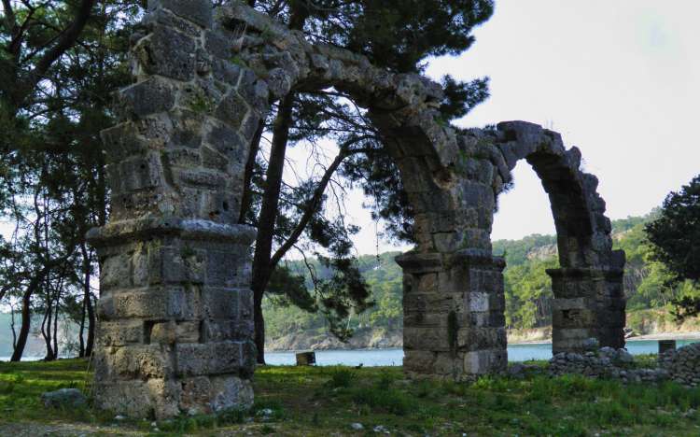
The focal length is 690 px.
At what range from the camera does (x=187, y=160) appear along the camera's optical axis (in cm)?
647

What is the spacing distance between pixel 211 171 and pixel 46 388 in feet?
11.2

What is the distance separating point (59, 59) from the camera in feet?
34.8

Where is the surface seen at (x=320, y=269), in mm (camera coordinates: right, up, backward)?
(-675, -1167, -15859)

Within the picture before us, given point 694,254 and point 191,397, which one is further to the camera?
point 694,254

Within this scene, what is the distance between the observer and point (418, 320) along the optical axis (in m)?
9.95

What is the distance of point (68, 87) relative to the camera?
34.2ft

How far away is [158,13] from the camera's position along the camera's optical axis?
6457 mm

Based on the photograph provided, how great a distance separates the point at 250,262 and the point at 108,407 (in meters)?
1.81

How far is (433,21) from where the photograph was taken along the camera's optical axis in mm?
11109

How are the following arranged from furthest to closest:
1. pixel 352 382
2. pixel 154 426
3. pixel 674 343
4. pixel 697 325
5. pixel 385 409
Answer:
pixel 697 325 → pixel 674 343 → pixel 352 382 → pixel 385 409 → pixel 154 426

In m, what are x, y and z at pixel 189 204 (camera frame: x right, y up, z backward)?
(-1.48, 0.12, -6.38)

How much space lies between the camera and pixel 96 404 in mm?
6219

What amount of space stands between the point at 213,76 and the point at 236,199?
1.24 meters

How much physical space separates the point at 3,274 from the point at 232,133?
985 centimetres

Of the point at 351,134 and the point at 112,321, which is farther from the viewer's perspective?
the point at 351,134

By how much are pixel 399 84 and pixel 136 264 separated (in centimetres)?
475

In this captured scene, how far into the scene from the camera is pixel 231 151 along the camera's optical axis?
22.5 ft

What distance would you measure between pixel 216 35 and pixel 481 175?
496cm

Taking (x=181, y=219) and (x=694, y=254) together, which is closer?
(x=181, y=219)

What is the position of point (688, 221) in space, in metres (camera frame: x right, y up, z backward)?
(7.20, -0.07, -14.71)

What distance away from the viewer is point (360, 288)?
14.2 m

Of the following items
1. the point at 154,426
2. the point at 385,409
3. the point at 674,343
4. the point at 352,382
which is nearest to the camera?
the point at 154,426
